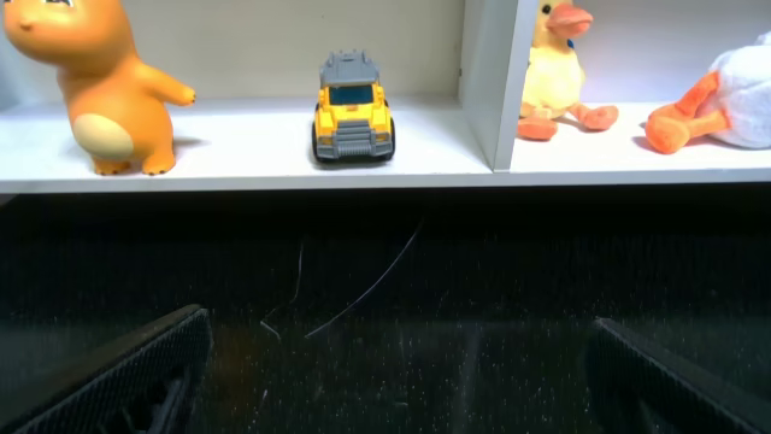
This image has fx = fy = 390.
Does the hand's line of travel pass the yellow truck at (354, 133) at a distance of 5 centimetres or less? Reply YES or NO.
YES
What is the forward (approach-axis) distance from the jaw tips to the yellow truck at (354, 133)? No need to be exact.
8 inches
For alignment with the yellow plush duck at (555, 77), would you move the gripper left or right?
right
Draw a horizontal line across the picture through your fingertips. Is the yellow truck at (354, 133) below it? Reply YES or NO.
NO
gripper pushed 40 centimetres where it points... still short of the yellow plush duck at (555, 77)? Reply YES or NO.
NO
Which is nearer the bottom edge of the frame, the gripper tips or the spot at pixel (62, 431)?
the spot at pixel (62, 431)
